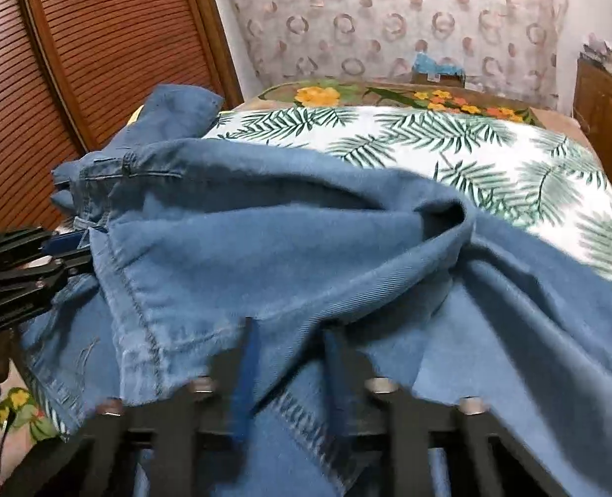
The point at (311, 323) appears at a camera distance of 120 millimeters.
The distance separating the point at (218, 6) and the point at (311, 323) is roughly 2325 millimeters.
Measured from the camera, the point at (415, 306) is 135 millimeters away.
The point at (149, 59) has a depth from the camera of 786 millimeters.
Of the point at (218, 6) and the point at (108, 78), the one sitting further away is the point at (218, 6).
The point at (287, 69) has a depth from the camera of 1890 millimeters.
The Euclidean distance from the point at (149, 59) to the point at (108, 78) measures 193 millimeters.
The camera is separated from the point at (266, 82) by 2005 millimeters.
